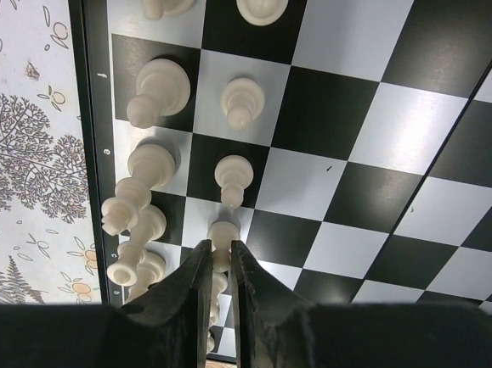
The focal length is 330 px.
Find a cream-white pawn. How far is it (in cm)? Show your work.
Pixel: (234, 174)
Opposite edges: (214, 173), (246, 187)
Span in pixels = √((246 - 214)² + (187 - 173)²) = 35 px
Real span ≈ 1.4 cm
Distance = focal length · real span / span in pixels = 330 · 1.4 / 35 = 13.2 cm
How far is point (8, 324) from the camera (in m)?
0.033
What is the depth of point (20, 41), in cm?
13.5
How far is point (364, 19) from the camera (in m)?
0.104
